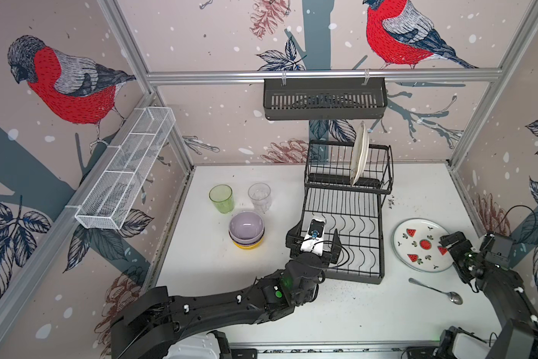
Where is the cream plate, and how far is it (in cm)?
(360, 158), 76.6 cm
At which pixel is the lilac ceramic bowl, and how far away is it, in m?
(247, 228), 0.952 m
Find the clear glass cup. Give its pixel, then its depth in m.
(259, 193), 1.085 m
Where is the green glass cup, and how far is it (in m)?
(221, 195), 1.027 m
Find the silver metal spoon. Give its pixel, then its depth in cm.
(455, 297), 86.7 cm
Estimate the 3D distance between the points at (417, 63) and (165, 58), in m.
0.840
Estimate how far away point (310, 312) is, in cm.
83.8
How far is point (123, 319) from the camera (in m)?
0.451
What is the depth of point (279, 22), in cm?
85.4
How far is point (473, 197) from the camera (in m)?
1.135
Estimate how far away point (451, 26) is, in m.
0.856
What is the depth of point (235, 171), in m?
1.230
